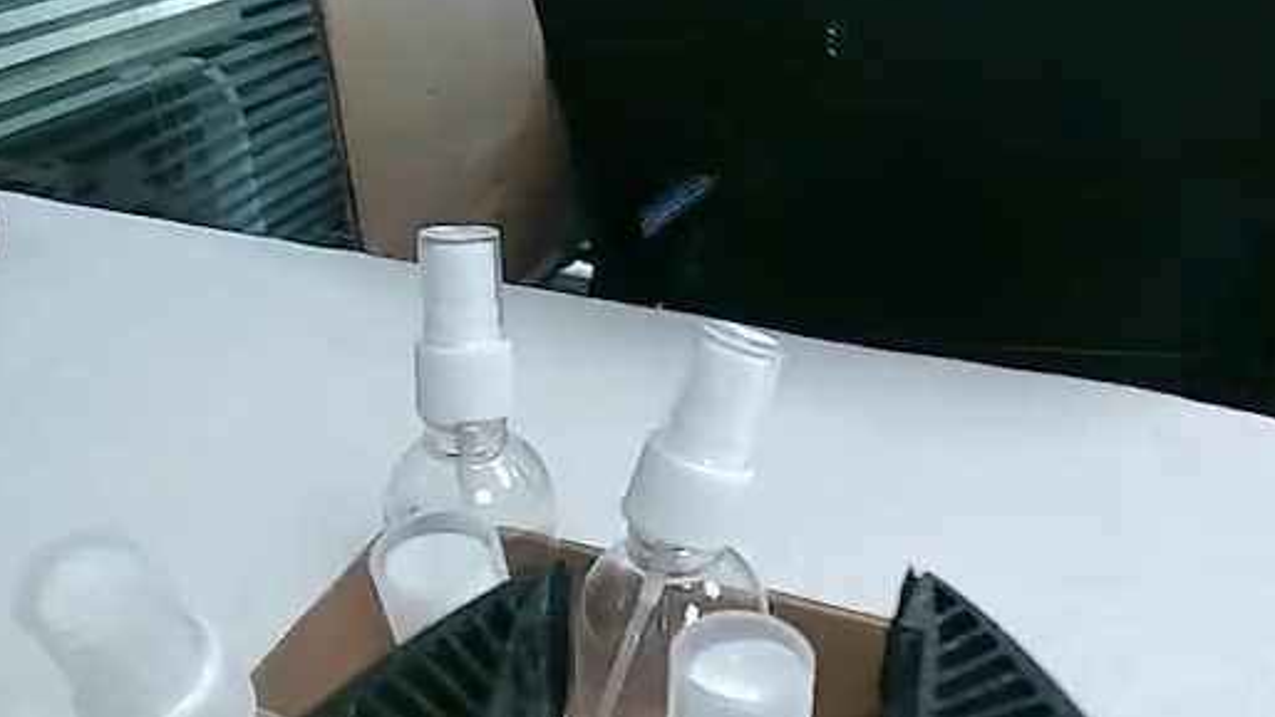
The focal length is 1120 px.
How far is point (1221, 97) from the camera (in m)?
0.467
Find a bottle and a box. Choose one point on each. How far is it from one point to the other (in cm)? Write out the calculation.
Bottle: pixel (678, 571), depth ≈ 22.6 cm
Box: pixel (341, 633), depth ≈ 29.7 cm
Offset in the image plane ≈ 8.9 cm
Depth offset = 29.7 − 22.6 = 7.1 cm
Total distance = √(offset in the image plane² + depth offset²) = √(8.9² + 7.1²) = 11.4 cm
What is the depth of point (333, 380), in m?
0.486
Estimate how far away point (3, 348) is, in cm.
51.6
